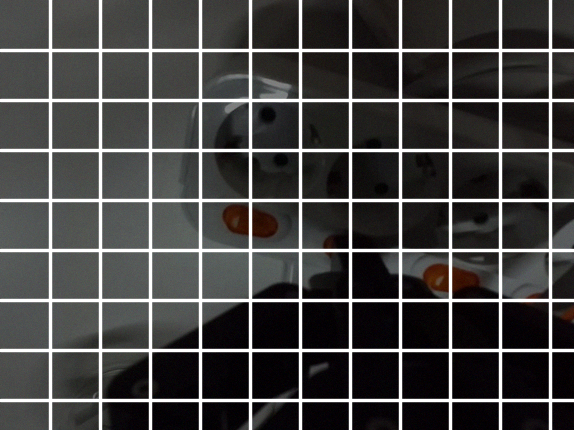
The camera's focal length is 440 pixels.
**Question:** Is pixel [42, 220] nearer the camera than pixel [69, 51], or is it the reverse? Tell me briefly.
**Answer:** That's pixel [69, 51].

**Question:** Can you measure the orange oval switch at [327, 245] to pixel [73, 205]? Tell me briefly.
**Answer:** About 0.137 meters.

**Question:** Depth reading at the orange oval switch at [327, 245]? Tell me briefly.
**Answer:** The depth is 0.172 meters.

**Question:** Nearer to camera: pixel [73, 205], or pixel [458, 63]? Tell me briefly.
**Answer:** Pixel [458, 63] is closer.

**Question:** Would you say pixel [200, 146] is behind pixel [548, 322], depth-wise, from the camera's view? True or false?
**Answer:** True.

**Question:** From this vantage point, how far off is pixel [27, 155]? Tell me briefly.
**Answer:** Roughly 0.212 meters from the viewpoint.

